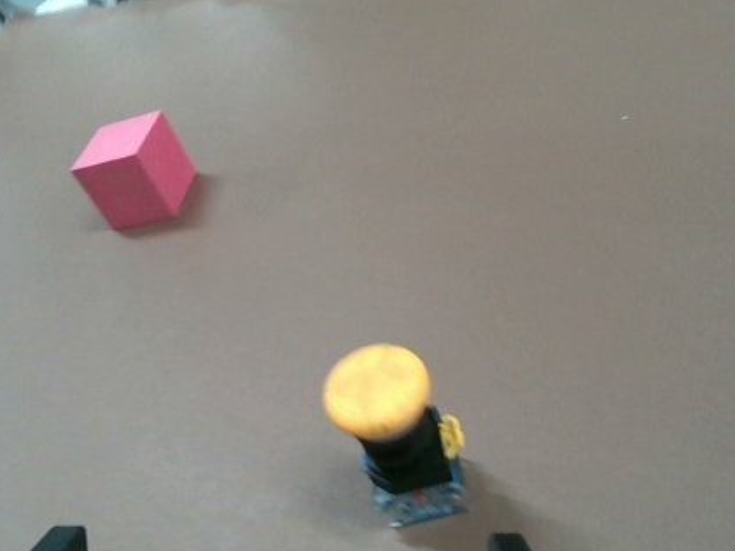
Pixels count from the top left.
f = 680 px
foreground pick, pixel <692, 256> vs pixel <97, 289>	pixel <692, 256>
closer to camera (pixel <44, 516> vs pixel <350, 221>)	pixel <44, 516>
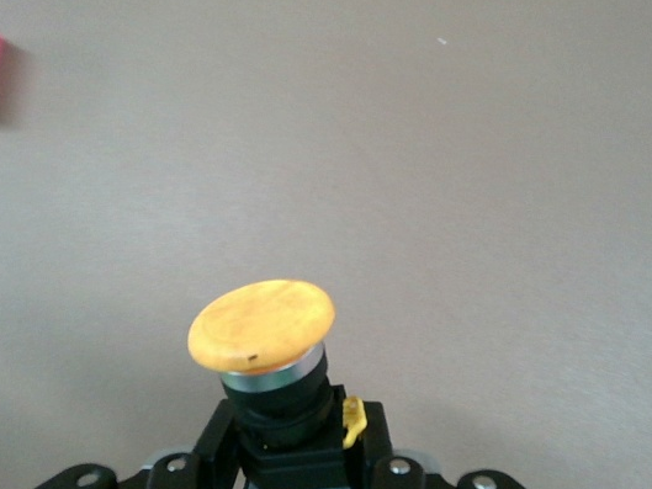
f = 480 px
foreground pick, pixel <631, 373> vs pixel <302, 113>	pixel <631, 373>
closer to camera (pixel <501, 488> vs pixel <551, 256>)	pixel <501, 488>
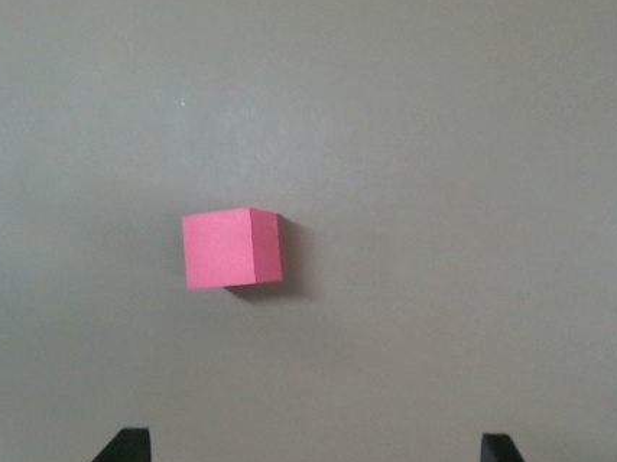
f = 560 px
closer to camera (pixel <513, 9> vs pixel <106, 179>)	pixel <513, 9>
